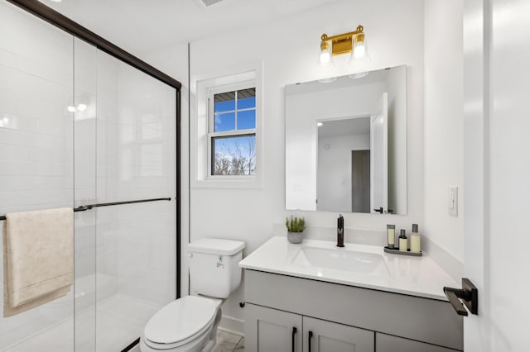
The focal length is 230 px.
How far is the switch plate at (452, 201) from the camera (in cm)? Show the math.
Edges: (453, 186), (453, 216)
Actual size ≈ 13.6 cm
Apparent size = 216 - 186 = 30 px
Depth = focal length × actual size / apparent size = 230 × 13.6 / 30 = 104.3 cm
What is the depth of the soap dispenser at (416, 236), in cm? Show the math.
Edges: (414, 223), (415, 253)
Actual size ≈ 16.9 cm
Apparent size = √((415 - 414)² + (253 - 223)²) = 30 px
Depth = focal length × actual size / apparent size = 230 × 16.9 / 30 = 129.6 cm
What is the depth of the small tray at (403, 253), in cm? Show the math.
Edges: (383, 249), (422, 253)
Actual size ≈ 22.5 cm
Apparent size = √((422 - 383)² + (253 - 249)²) = 39 px
Depth = focal length × actual size / apparent size = 230 × 22.5 / 39 = 132.7 cm
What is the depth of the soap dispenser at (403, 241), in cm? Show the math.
Edges: (403, 228), (402, 251)
Actual size ≈ 13.4 cm
Apparent size = √((403 - 402)² + (251 - 228)²) = 23 px
Depth = focal length × actual size / apparent size = 230 × 13.4 / 23 = 134.0 cm
